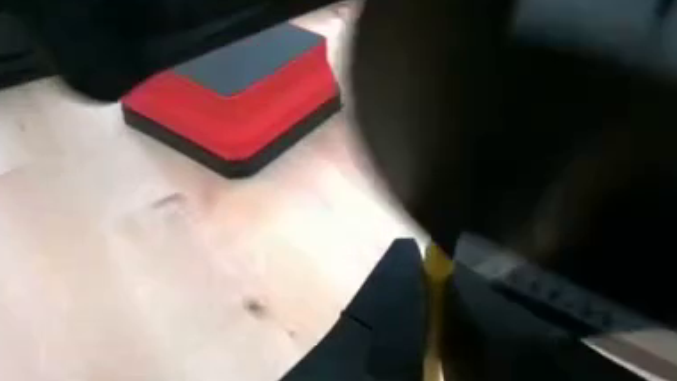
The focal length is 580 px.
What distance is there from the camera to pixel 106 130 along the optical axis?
0.39 meters

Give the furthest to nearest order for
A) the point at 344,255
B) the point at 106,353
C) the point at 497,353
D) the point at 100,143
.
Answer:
the point at 100,143, the point at 344,255, the point at 106,353, the point at 497,353

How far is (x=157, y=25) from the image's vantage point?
8.1cm

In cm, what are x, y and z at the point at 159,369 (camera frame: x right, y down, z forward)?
(-7.8, 7.9, 26.3)

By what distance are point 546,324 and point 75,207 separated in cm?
31.7

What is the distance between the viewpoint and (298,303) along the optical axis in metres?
0.29

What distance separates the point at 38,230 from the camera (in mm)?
325

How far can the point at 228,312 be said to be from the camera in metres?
0.28

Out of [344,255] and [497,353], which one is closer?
[497,353]

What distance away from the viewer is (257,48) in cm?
36.8

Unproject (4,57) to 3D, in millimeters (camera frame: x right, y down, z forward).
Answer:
(-235, -94, 420)

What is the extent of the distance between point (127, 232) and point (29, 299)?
57 mm

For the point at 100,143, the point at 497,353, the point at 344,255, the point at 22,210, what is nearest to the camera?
the point at 497,353

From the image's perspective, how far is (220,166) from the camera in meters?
0.36

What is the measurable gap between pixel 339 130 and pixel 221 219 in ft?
0.35

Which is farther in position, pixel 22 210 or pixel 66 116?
pixel 66 116

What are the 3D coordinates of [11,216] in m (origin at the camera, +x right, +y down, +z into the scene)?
(-0.181, 0.014, 0.332)

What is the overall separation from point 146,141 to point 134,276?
11.3 centimetres

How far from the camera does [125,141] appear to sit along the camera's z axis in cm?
38.2

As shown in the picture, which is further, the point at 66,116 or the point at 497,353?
the point at 66,116

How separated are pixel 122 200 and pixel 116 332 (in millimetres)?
92

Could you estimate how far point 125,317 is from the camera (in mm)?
283
